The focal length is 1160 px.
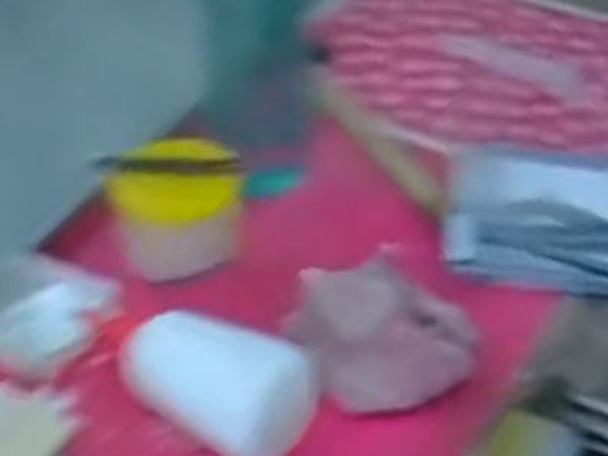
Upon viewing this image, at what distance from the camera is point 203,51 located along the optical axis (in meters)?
0.838

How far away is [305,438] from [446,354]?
9.6 centimetres

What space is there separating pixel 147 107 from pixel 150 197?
0.127m

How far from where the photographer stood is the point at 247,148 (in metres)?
0.841

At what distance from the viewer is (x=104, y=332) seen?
697mm

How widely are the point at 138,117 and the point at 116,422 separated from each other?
0.259 meters

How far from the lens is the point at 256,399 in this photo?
24.04 inches

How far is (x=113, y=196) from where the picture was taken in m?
0.726

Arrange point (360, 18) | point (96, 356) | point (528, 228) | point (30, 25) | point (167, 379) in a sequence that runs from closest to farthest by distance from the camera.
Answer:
point (167, 379) → point (96, 356) → point (528, 228) → point (30, 25) → point (360, 18)

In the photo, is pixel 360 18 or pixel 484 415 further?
pixel 360 18

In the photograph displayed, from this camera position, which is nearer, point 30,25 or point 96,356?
point 96,356

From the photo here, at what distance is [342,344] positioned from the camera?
2.207 feet

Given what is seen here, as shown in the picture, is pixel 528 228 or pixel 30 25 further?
pixel 30 25

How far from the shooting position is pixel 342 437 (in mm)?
641

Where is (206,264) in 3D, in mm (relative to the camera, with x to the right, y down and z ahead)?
(-62, 23, 743)

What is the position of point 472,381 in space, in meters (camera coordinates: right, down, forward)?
(0.096, 0.087, 0.667)

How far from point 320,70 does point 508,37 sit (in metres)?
0.198

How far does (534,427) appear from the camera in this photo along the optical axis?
599 millimetres

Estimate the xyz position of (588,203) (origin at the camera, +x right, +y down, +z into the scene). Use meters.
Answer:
(0.197, -0.017, 0.801)

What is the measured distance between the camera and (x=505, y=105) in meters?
0.945

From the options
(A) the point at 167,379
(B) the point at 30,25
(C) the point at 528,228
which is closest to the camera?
(A) the point at 167,379

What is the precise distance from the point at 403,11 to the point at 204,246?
1.362 ft

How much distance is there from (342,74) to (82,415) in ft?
1.388
